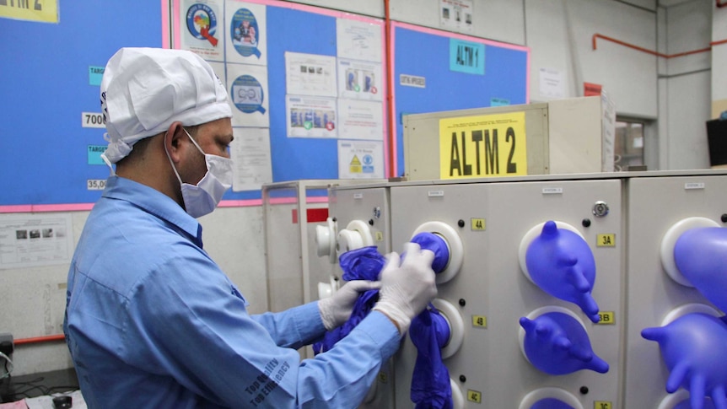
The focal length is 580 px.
In this image, the depth of the blue rubber glove at (364, 300) is roughly 1430 mm.
Seen from the camera, the spot at pixel (153, 200) lies at a depth of 1175 mm.
Looking through the camera, the white port ring at (672, 243) is about 1204 mm away.
From the look of it, the spot at pixel (691, 346) is 1131 mm from the camera.
